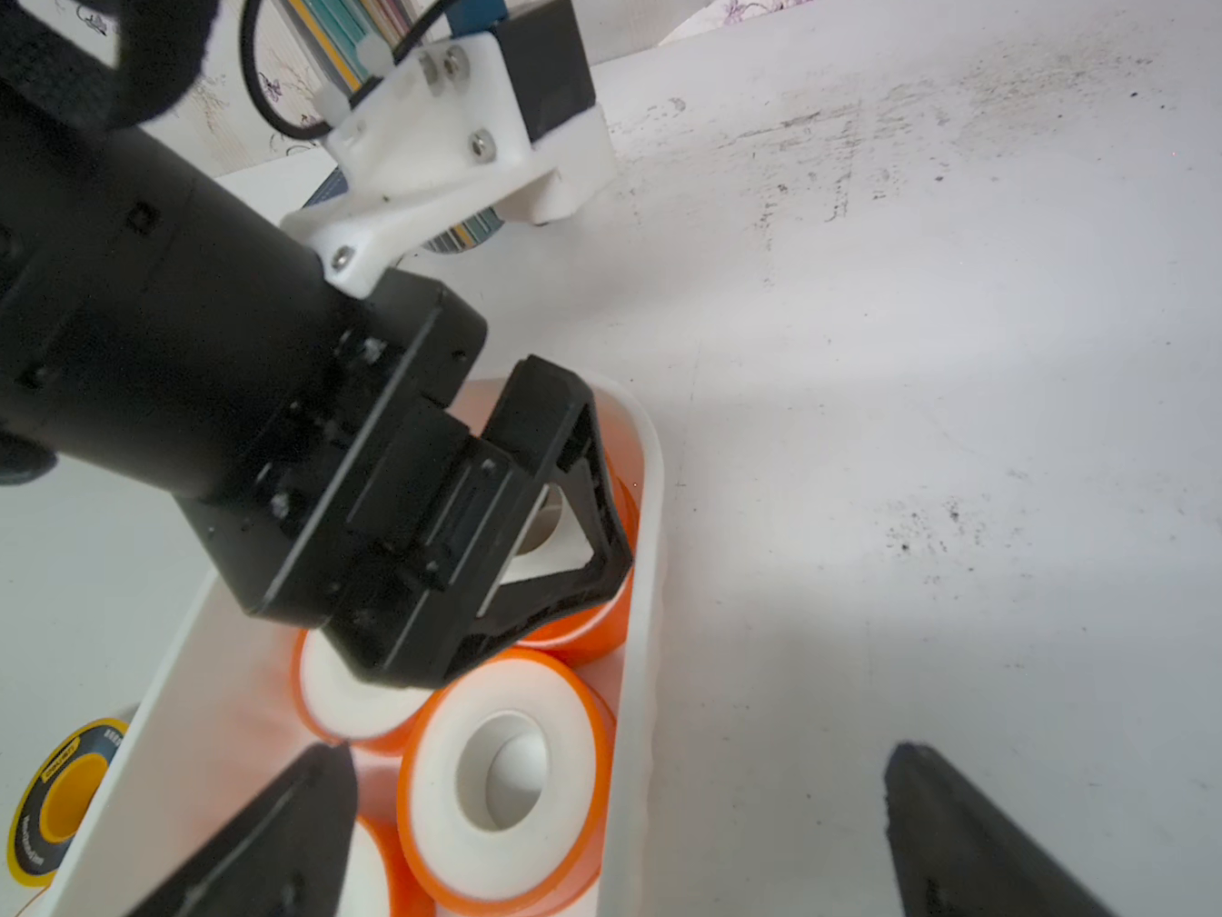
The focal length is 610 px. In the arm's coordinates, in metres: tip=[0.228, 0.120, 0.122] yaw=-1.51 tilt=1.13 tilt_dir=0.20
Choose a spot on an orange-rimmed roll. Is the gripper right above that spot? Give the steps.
Orange-rimmed roll: at (360, 714)
Going straight down, the gripper lands at: (717, 853)
Error right in the image ≈ -0.117 m
Error up in the image ≈ 0.037 m
Image right, in the arm's axes = (cos(yaw), sin(yaw)) = (cos(-1.51), sin(-1.51)) = (0.061, -0.998)
Image up, in the arm's axes = (-sin(yaw), cos(yaw)) = (0.998, 0.061)
Move = error right * image right + error up * image up = -0.117 * (0.061, -0.998) + 0.037 * (0.998, 0.061) = (0.030, 0.119) m
Target = tip + move = (0.228, 0.120) + (0.030, 0.119) = (0.258, 0.239) m
Length of the move = sqrt(0.030^2 + 0.119^2) = 0.123 m
Lined up (within 0.02 m)? 0.123 >= 0.02, so no
